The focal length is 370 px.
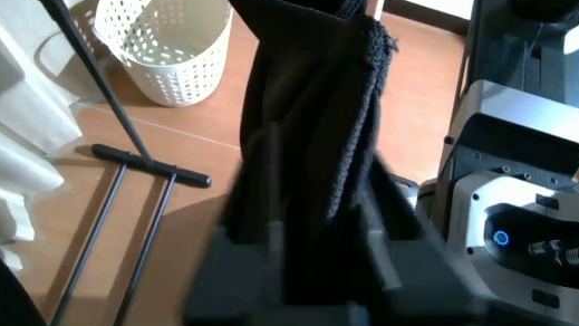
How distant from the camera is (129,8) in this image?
1.162m

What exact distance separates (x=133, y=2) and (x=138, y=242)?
78.1 cm

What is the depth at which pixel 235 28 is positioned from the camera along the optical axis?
1.434 m

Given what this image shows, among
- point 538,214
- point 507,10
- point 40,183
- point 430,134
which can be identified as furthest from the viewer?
point 430,134

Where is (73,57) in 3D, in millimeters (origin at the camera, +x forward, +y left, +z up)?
(1059, 651, 317)

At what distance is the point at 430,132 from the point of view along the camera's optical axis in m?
1.434

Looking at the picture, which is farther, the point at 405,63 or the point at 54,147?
the point at 405,63

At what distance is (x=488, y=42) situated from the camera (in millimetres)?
490

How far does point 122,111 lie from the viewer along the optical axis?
0.812 meters

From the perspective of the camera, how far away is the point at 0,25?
32.36 inches

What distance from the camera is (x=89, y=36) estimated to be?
1.121 m

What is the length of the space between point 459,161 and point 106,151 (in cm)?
109.8

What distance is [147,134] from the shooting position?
1.242m

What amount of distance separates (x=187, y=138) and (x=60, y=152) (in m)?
0.420

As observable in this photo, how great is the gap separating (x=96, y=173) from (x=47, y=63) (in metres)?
0.375

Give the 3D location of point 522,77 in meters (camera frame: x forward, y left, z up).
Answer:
(0.474, -0.303, 0.111)

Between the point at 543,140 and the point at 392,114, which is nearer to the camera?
the point at 543,140

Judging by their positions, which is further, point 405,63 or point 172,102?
point 405,63

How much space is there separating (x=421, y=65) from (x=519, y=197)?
1.244 meters

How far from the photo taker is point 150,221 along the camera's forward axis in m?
1.171

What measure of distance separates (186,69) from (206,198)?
16.63 inches

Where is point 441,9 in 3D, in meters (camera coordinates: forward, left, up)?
(1.558, -0.654, 0.664)

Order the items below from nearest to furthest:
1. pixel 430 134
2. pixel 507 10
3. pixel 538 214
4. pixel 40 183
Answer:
pixel 538 214 → pixel 507 10 → pixel 40 183 → pixel 430 134
